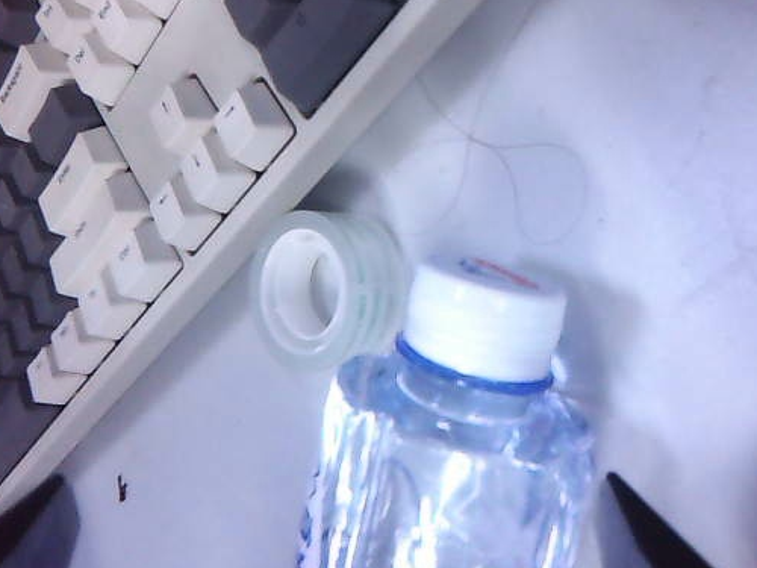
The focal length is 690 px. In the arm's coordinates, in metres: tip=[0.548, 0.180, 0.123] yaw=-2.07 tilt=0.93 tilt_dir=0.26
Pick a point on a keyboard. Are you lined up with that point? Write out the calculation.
Keyboard: at (214, 11)
Going straight down, the gripper lands at: (523, 421)
Offset right in the image ≈ -0.091 m
Offset up in the image ≈ 0.096 m
Image right, in the arm's axes = (cos(yaw), sin(yaw)) = (cos(-2.07), sin(-2.07)) = (-0.479, -0.878)
Image up, in the arm's axes = (-sin(yaw), cos(yaw)) = (0.878, -0.479)
Move = offset right · image right + offset up · image up = -0.091 · (-0.479, -0.878) + 0.096 · (0.878, -0.479) = (0.128, 0.034) m
Target = tip + move = (0.548, 0.180) + (0.128, 0.034) = (0.676, 0.214) m
Length of the move = √(0.128² + 0.034²) = 0.132 m
Lined up (within 0.02 m)? 0.132 ≥ 0.02, so no
